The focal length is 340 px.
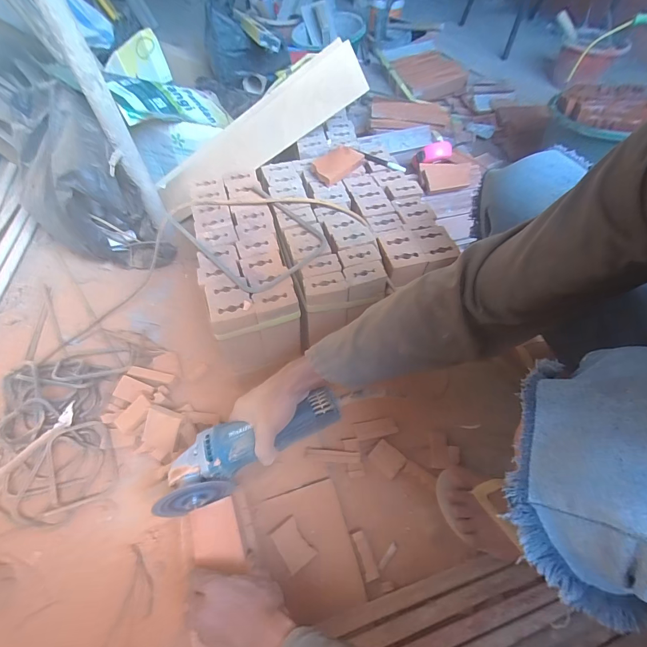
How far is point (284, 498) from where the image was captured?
54.9 centimetres

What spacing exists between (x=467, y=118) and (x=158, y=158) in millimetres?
1062

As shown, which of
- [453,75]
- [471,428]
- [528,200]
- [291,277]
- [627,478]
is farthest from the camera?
[453,75]

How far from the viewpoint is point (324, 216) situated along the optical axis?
1.960ft

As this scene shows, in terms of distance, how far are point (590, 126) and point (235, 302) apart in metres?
0.927

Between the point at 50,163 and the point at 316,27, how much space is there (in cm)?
114.3

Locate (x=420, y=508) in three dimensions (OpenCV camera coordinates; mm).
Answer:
(158, 302, 547)

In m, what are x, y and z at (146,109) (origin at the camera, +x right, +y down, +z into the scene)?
(-0.421, -0.509, 0.799)

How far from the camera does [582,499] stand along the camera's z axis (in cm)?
19.0

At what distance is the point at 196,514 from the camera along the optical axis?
465 mm

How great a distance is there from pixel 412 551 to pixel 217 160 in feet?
3.023

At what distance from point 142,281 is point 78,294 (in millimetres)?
147

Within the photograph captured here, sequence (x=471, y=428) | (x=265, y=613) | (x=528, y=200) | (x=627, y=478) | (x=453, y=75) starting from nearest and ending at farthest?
(x=627, y=478) → (x=265, y=613) → (x=528, y=200) → (x=471, y=428) → (x=453, y=75)

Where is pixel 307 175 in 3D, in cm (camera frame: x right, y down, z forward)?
(-3.1, -29.2, 66.4)

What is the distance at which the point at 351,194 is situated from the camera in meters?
0.635

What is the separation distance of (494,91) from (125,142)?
4.315ft

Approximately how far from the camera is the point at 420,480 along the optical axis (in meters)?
0.563

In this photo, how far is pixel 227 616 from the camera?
1.158 ft

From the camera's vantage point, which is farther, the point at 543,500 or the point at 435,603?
the point at 435,603

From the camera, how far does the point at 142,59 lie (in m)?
1.006

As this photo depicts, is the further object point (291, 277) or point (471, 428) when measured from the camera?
point (471, 428)

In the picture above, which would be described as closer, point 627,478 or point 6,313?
point 627,478

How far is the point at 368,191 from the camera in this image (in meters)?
0.650
